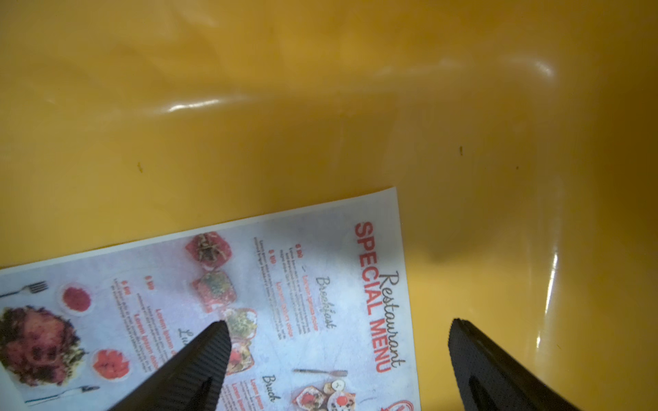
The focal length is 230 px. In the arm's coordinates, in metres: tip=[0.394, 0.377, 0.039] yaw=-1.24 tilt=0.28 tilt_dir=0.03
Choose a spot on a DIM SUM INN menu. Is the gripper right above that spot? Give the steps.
DIM SUM INN menu: pixel (300, 276)
Going straight down, the gripper lands at: (331, 298)
Gap right in the image ≈ -0.016 m
Gap up in the image ≈ 0.012 m
Image right, in the arm's axes = (cos(yaw), sin(yaw)) = (cos(-1.24), sin(-1.24)) = (0.325, -0.946)
Image up, in the arm's axes = (-sin(yaw), cos(yaw)) = (0.946, 0.325)
Move = gap right × image right + gap up × image up = -0.016 × (0.325, -0.946) + 0.012 × (0.946, 0.325) = (0.006, 0.019) m
Goal = tip + move = (0.394, 0.377) + (0.006, 0.019) = (0.400, 0.396) m
Distance to move = √(0.006² + 0.019²) = 0.01992 m
Lined up (within 0.02 m)? 0.01992 < 0.02, so yes
